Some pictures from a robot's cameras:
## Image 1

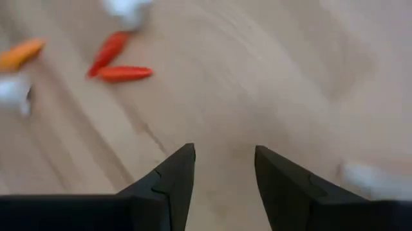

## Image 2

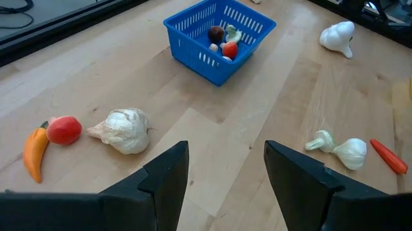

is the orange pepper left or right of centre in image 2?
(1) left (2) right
1
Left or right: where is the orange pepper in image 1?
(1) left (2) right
1
